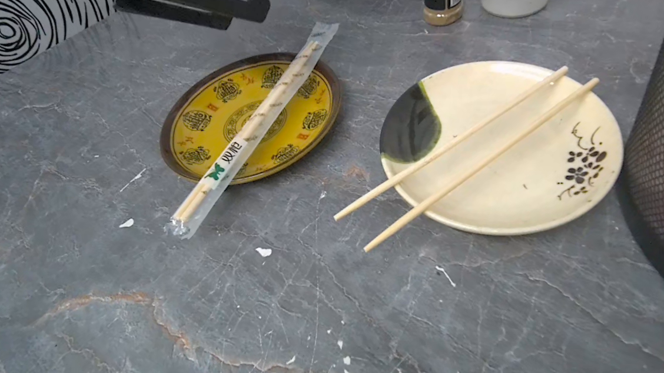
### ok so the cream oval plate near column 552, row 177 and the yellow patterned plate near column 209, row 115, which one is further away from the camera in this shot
The yellow patterned plate.

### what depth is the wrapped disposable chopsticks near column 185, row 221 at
25.2 cm.

